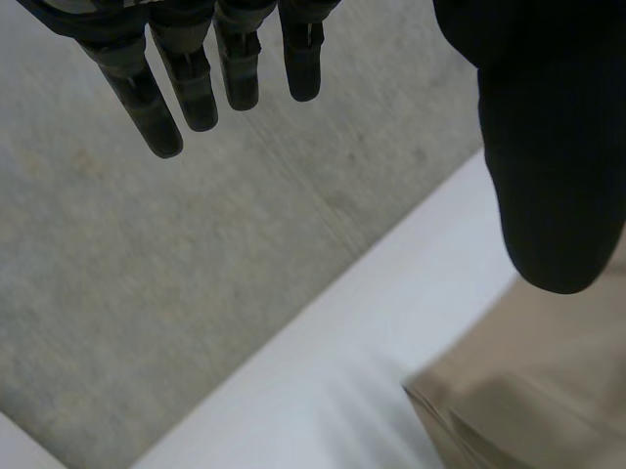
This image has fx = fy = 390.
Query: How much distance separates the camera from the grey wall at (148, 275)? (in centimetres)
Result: about 60.8 cm
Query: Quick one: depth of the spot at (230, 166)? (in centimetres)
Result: about 63.6 cm
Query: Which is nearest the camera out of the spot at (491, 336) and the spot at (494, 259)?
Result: the spot at (491, 336)
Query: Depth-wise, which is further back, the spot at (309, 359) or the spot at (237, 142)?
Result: the spot at (237, 142)
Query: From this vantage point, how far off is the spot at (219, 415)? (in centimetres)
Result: about 54.9 cm
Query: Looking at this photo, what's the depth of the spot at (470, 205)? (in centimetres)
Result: about 56.0 cm
